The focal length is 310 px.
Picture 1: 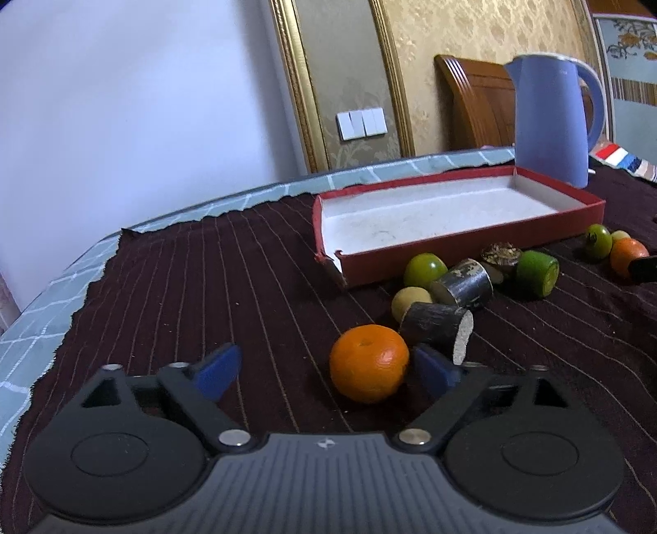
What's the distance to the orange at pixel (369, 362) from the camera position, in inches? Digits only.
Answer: 6
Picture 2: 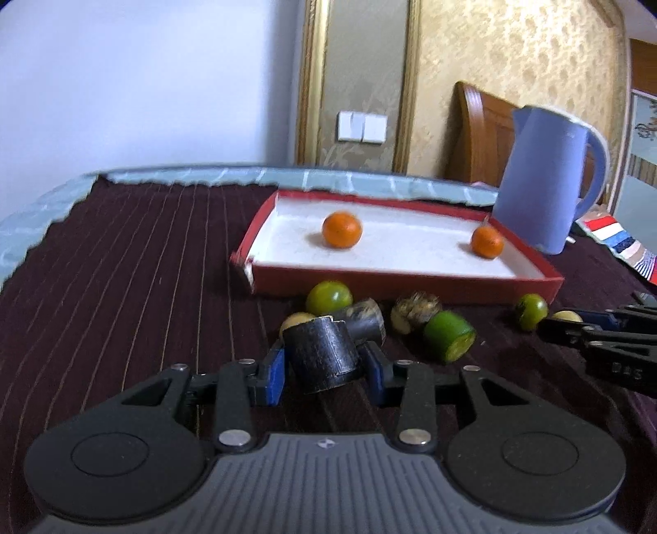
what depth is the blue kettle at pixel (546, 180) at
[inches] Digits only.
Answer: 15
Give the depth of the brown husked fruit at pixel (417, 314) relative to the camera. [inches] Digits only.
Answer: 9
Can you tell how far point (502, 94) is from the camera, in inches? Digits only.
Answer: 42
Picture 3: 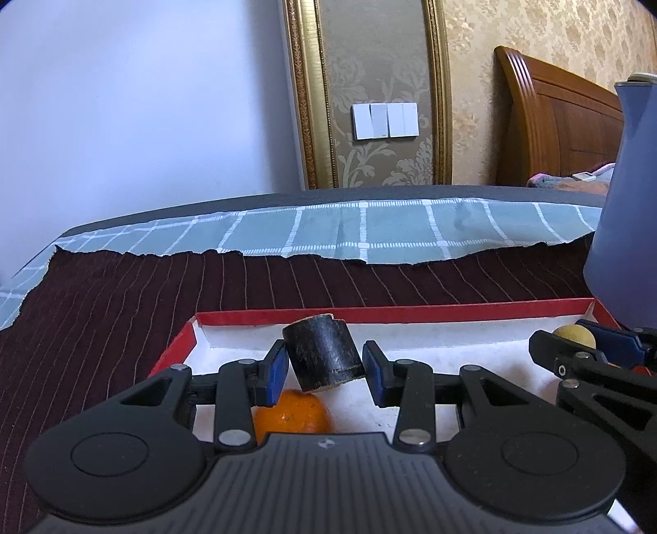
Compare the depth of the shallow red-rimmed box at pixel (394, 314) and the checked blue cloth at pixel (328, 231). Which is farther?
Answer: checked blue cloth
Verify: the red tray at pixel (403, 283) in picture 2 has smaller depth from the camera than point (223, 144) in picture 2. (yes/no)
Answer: Yes
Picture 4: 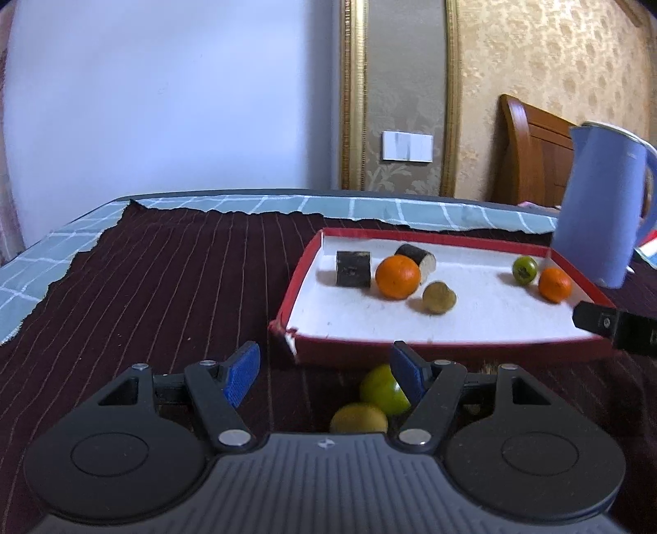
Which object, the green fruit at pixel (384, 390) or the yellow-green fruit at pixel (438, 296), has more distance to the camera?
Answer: yellow-green fruit
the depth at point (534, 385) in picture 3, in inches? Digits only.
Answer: 6
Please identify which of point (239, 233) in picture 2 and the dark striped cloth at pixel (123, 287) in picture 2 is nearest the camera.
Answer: dark striped cloth at pixel (123, 287) in picture 2
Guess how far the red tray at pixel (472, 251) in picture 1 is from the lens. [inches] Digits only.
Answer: 9
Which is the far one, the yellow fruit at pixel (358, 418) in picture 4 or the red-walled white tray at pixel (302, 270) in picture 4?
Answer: red-walled white tray
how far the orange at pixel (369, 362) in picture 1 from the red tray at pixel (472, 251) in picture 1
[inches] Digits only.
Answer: 6
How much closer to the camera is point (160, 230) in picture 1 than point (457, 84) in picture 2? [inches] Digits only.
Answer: 16
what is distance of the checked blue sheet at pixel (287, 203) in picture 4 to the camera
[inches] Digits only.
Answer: 23
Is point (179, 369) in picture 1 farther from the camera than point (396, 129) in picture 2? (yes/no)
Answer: No
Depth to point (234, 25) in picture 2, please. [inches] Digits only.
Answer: 28
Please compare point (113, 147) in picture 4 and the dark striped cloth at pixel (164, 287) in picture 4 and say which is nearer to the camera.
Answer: dark striped cloth at pixel (164, 287) in picture 4
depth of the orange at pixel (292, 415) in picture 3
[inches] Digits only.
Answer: 5
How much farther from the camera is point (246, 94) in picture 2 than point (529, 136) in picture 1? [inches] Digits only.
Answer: 17
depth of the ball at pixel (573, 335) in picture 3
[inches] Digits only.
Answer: 5
